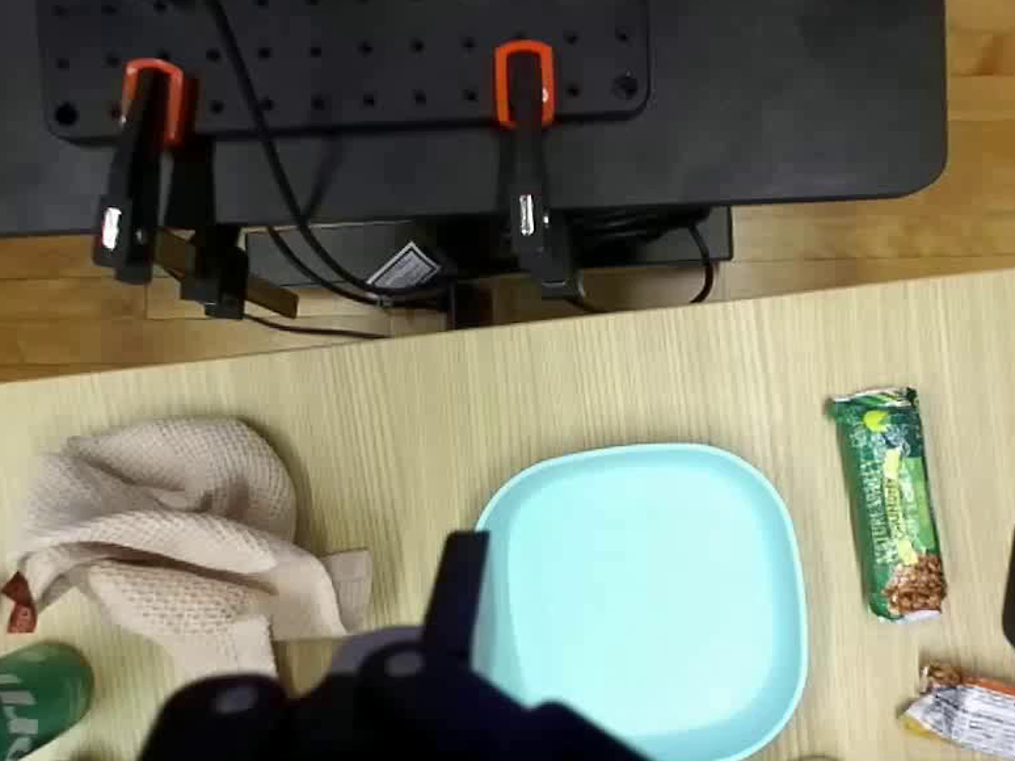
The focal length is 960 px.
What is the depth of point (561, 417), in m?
0.56
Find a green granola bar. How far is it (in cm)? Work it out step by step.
Position in the image: (880, 429)
Endpoints: (871, 390), (912, 620)
Size in pixels = √((912 - 871)² + (620 - 390)²) = 234 px
True size ≈ 13.1 cm
Distance = focal length · true size / size in pixels = 960 · 13.1 / 234 = 53.7 cm
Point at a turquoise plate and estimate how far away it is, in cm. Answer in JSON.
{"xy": [641, 626], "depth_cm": 56.2}
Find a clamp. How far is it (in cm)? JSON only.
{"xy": [525, 62], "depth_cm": 48.2}
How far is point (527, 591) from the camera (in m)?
0.56
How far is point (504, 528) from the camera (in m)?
0.55
